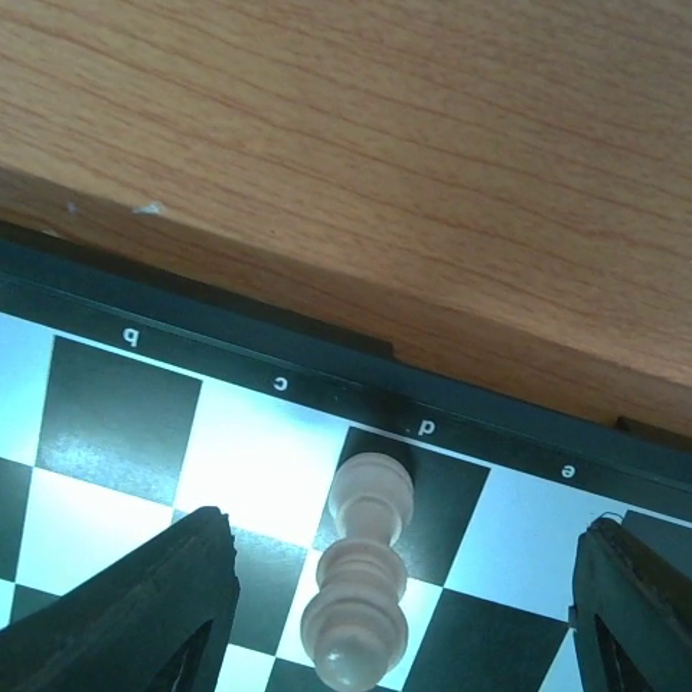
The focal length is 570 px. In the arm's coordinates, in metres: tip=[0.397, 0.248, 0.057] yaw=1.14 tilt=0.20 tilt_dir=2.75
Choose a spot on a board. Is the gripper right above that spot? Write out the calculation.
Board: at (100, 418)
Spot straight below the gripper: (409, 545)
Error right in the image: about -0.066 m
Error up in the image: about 0.012 m
Image right, in the arm's axes = (cos(yaw), sin(yaw)) = (cos(1.14), sin(1.14)) = (0.418, 0.909)
Image up, in the arm's axes = (-sin(yaw), cos(yaw)) = (-0.909, 0.418)
Move = error right * image right + error up * image up = -0.066 * (0.418, 0.909) + 0.012 * (-0.909, 0.418) = (-0.038, -0.055) m
Target = tip + move = (0.397, 0.248) + (-0.038, -0.055) = (0.359, 0.193) m
Distance to move = sqrt((-0.038)^2 + (-0.055)^2) = 0.067 m
Lined up (within 0.02 m)? 0.067 >= 0.02, so no
